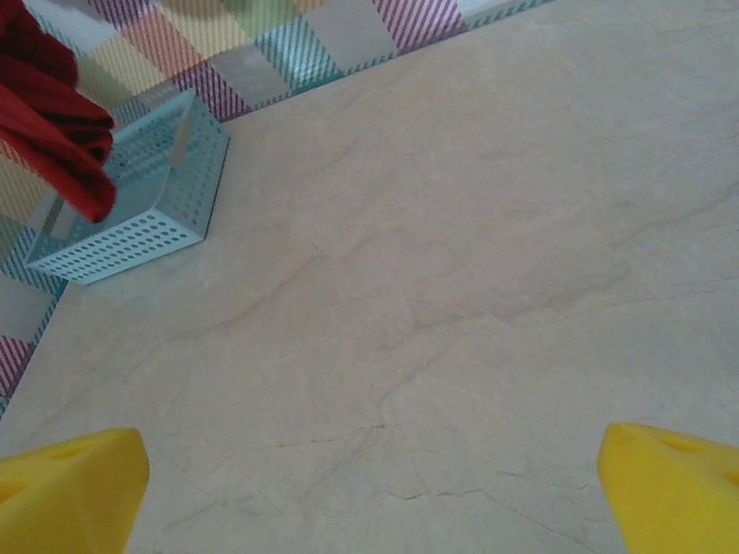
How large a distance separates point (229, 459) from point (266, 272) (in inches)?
7.41

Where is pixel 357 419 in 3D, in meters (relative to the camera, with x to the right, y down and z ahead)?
(-0.005, 0.109, 0.350)

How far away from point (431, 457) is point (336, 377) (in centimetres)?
10.5

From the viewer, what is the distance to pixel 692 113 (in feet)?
1.056

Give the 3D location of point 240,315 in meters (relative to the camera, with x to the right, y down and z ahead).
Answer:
(-0.129, 0.039, 0.475)

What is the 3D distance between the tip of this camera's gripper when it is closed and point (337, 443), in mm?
273

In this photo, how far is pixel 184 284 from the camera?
555 millimetres

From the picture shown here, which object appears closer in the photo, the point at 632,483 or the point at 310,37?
the point at 632,483

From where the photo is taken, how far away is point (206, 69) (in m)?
0.652

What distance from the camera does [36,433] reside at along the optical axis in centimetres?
57.9

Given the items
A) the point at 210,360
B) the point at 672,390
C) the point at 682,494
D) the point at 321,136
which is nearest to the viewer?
the point at 682,494

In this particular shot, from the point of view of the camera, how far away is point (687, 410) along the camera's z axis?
247mm

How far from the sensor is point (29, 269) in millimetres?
740

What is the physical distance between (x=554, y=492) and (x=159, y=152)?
2.279ft

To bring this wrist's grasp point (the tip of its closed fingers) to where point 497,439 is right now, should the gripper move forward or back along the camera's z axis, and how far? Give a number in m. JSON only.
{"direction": "forward", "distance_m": 0.199}

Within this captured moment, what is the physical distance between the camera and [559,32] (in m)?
0.423

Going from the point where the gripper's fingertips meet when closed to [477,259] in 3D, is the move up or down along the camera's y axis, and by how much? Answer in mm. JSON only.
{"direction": "up", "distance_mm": 51}

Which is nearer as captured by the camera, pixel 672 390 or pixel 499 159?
pixel 672 390

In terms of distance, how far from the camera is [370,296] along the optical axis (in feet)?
1.307

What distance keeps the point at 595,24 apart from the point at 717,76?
126mm

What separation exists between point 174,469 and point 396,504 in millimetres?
235

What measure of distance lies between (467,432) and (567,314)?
0.104m

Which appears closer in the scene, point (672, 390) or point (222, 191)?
point (672, 390)

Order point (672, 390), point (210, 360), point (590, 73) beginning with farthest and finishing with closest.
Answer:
point (210, 360) → point (590, 73) → point (672, 390)

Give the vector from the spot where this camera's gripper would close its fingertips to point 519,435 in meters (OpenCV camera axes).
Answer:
(0.097, 0.064, 0.193)

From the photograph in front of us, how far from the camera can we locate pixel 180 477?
0.416 m

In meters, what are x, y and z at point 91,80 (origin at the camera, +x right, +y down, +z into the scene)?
(-0.435, -0.317, 0.717)
